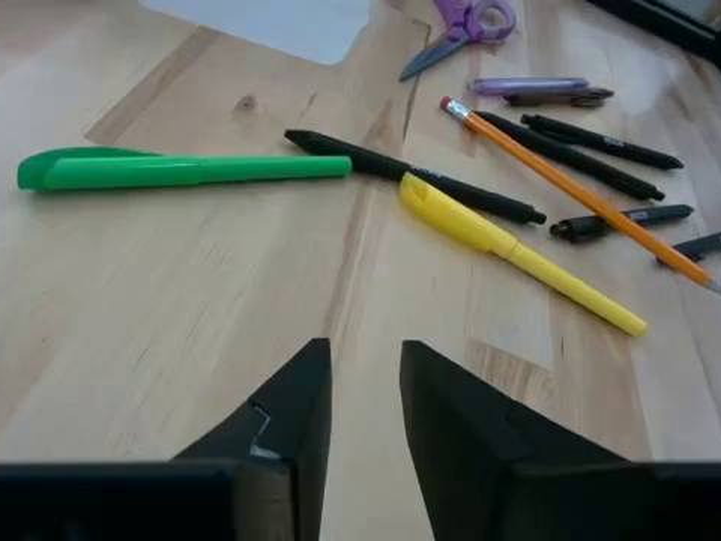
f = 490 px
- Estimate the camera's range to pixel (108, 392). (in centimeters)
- 13.8 centimeters.
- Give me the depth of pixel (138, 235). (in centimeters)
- That's 17.4 centimeters.
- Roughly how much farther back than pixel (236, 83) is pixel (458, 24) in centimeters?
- Looks like 15.0 centimeters.
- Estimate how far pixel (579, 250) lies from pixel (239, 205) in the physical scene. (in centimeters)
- They're about 18.6 centimeters apart.
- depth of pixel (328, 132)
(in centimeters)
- Roughly 25.5 centimeters from the viewpoint.
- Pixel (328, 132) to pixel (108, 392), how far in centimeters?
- It's about 16.9 centimeters.
